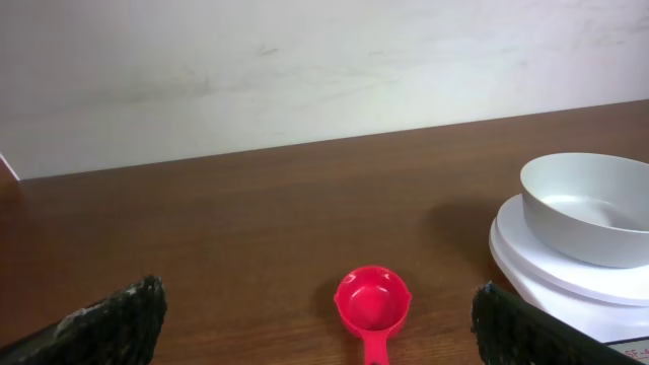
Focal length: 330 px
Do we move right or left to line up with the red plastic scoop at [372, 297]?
Confirmed: right.
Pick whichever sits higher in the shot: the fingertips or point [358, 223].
Point [358, 223] is higher in the shot.
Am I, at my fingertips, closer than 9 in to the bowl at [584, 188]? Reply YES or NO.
NO
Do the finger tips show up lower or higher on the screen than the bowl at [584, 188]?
The finger tips are lower in the image.
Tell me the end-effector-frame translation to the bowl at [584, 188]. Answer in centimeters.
Using the gripper's own axes, the move from the fingertips to the bowl at [584, 188] is 25.2 cm to the right, 7.1 cm down and 21.2 cm forward.
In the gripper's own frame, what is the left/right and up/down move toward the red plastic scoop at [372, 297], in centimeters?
Go 4.2 cm to the right and 14.3 cm down.
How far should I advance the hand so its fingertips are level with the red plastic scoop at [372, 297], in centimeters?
14.3 cm in the pointing direction.
